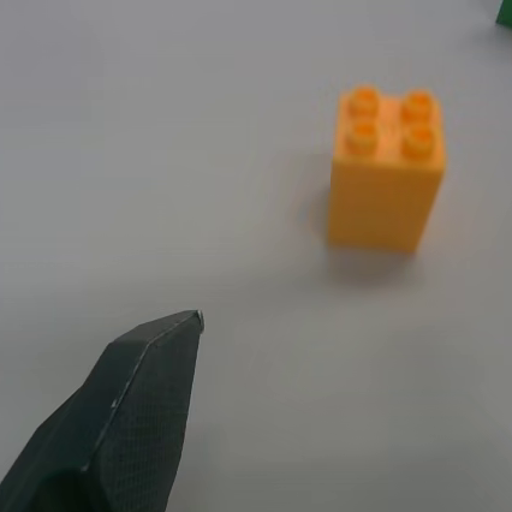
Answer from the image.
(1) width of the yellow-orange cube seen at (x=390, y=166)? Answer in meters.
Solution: 0.031 m.
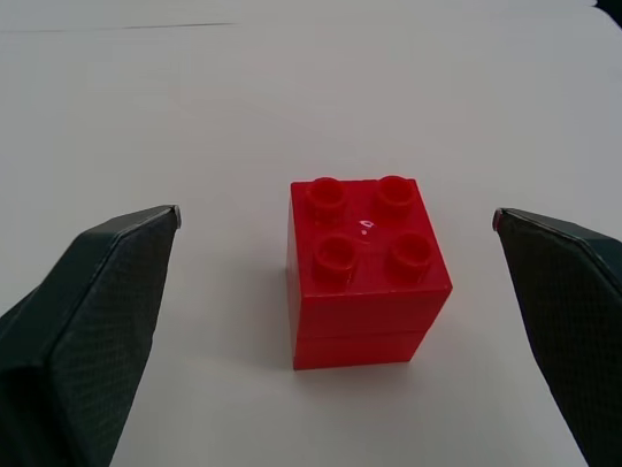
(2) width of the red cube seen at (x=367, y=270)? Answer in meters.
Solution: 0.034 m.
